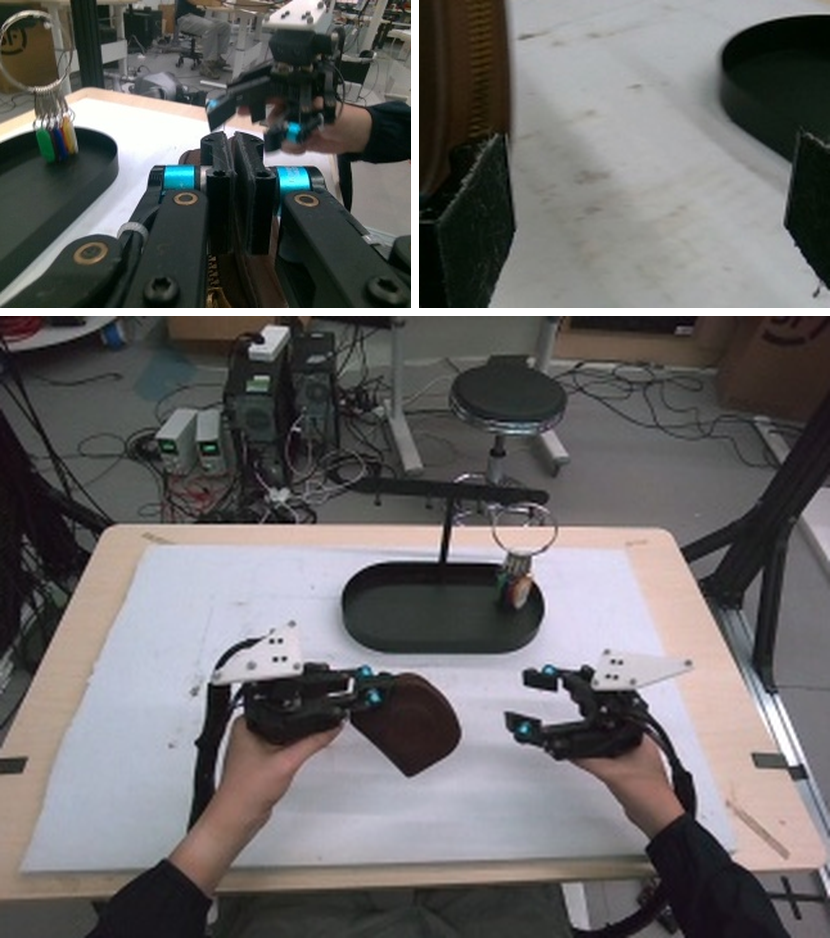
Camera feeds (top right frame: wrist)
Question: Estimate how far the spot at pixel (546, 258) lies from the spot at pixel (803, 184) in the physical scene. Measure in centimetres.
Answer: Just about 16.3 centimeters.

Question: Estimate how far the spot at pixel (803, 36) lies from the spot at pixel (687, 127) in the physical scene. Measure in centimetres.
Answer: Just about 14.6 centimeters.

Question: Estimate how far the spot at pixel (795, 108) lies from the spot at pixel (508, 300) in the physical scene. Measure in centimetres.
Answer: Just about 23.5 centimeters.

